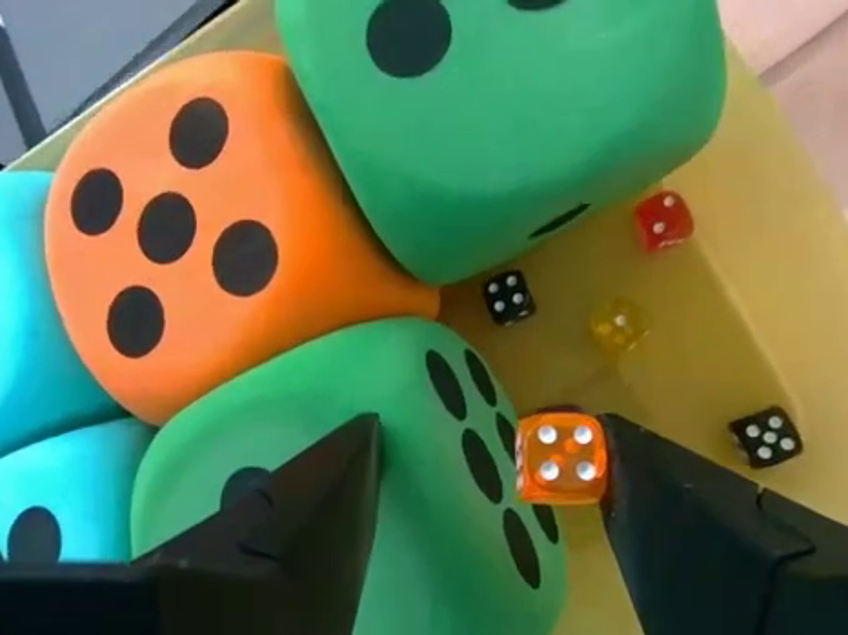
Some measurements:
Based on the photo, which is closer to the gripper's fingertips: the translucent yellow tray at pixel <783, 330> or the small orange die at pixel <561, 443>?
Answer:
the small orange die
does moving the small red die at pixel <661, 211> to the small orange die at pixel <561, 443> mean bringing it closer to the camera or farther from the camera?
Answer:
closer
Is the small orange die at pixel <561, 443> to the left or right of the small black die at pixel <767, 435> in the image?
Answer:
left
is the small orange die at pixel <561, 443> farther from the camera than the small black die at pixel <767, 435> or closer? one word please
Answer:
closer
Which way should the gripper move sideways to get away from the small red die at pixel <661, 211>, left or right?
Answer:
left
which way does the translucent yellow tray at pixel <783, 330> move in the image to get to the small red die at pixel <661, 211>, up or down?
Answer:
up
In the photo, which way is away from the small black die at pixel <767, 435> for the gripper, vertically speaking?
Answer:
up
